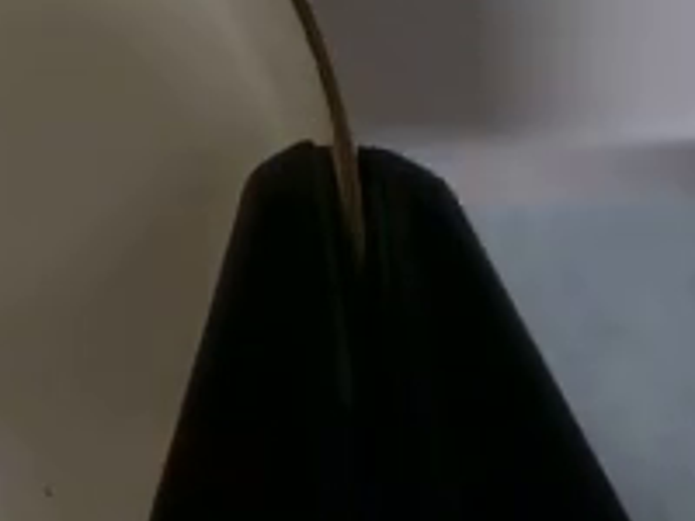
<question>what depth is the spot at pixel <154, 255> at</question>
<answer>Somewhere near 6.7 inches.</answer>
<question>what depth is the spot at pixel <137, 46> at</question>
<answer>It's roughly 6.4 inches from the lens.</answer>
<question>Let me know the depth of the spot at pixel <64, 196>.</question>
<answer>Estimated at 6.8 inches.</answer>
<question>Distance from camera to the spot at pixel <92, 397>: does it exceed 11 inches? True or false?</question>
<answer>False.</answer>
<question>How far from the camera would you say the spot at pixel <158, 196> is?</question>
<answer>About 6.7 inches from the camera.</answer>
